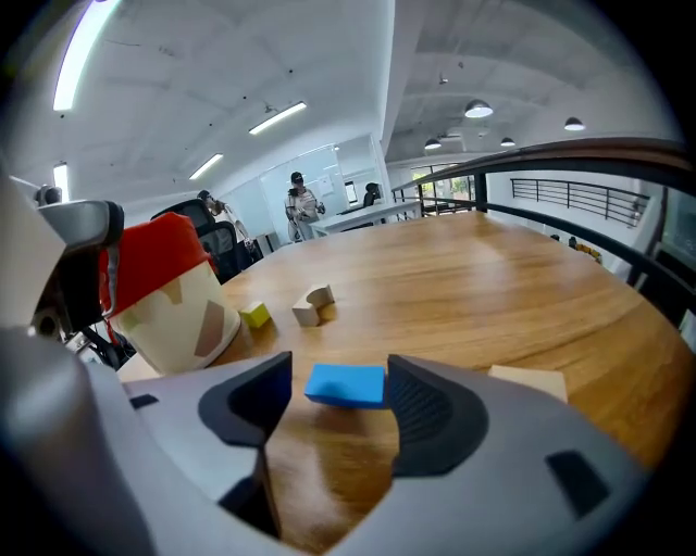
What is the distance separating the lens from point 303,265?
0.46m

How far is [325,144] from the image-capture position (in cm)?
317.3

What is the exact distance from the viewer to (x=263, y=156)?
136.52 inches

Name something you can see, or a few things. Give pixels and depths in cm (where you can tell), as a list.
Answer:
- flat blue block (346,386)
- pale flat block (530,383)
- pale arch-shaped block (311,304)
- small yellow block (256,316): 22.7 cm
- container (175,308)

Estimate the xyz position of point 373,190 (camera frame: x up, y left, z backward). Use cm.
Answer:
(145.4, -57.9, -251.3)

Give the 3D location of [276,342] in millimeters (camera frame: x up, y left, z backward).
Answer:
(-82, 78, -193)

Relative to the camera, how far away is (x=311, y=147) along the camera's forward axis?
3235 millimetres

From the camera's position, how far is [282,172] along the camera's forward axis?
3.61 metres

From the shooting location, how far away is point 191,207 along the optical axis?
591 millimetres

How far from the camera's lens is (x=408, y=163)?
4744 mm

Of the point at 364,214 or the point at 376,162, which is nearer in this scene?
the point at 364,214

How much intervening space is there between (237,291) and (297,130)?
4.46 meters

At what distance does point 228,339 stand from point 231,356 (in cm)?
3.3

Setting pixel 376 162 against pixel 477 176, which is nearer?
pixel 477 176

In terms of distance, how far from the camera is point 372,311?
0.660 feet

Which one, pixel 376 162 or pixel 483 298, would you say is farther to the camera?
pixel 376 162

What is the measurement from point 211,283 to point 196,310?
0.152 feet

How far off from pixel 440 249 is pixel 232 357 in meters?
0.41
